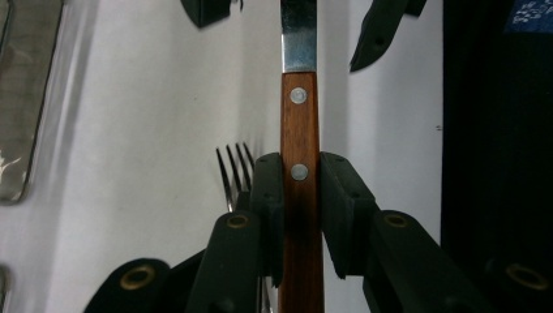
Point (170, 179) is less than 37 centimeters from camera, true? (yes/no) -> Yes.
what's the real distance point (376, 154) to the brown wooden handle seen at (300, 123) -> 8.3 centimeters.
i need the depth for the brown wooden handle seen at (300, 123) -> 8.6 centimeters.
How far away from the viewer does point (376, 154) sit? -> 15.4 centimeters.
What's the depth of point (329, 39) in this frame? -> 16.8 centimeters.
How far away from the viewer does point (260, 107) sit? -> 16.6 centimeters.
